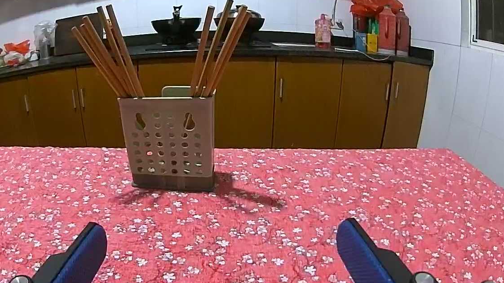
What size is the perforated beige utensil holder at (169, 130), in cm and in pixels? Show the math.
True size ≈ 15.4 cm
Opposite edges: (166, 87), (166, 189)
Size in pixels = 189 - 87 = 102 px
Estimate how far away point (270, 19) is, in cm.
187.1
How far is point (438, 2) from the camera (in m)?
1.263
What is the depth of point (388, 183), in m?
0.414
